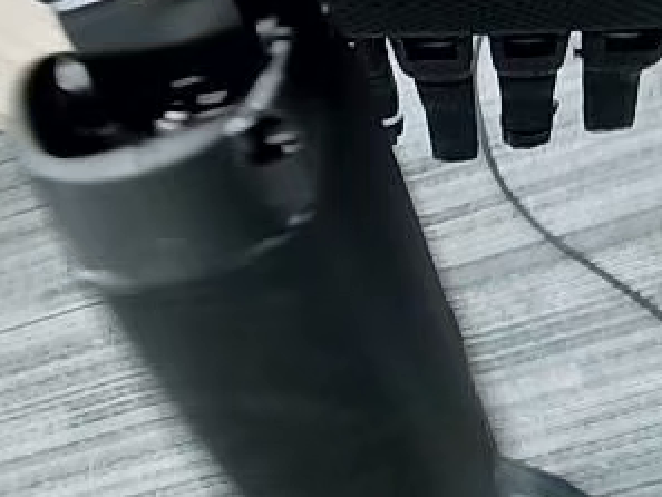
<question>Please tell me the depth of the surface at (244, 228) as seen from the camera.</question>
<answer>6.9 cm</answer>
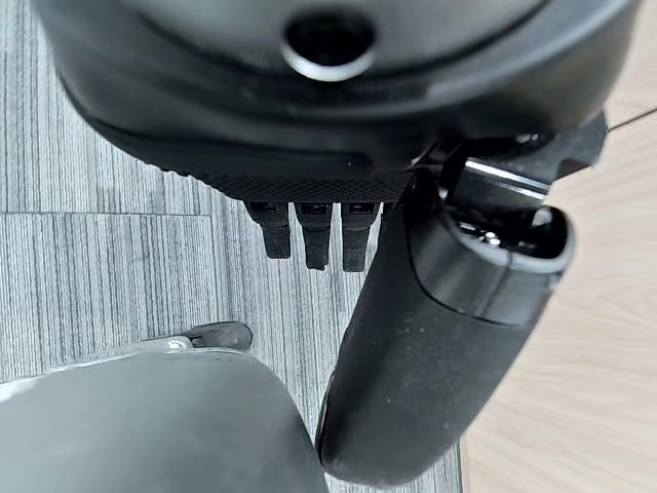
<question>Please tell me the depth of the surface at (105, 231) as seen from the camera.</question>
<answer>50.2 cm</answer>
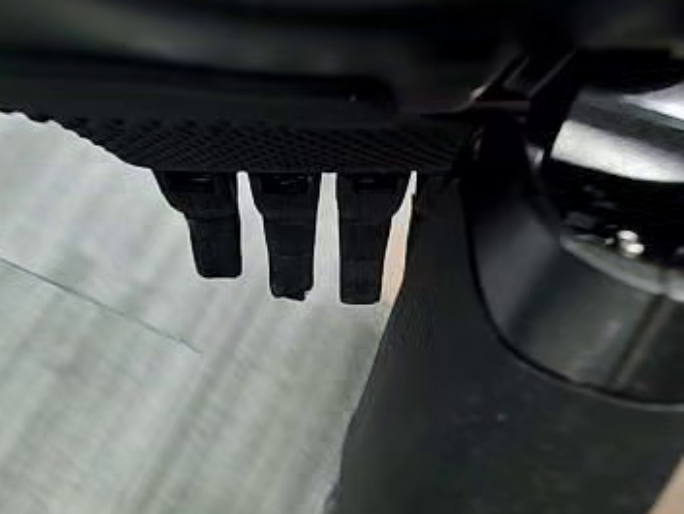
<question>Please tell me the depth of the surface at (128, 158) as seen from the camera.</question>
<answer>8.8 cm</answer>
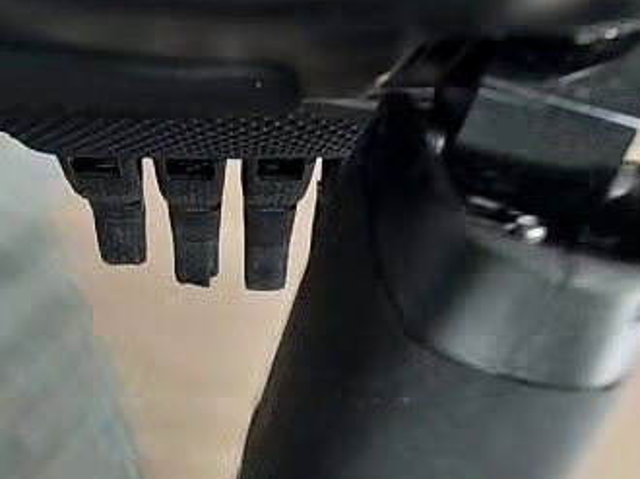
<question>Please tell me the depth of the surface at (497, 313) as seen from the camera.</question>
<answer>5.5 cm</answer>
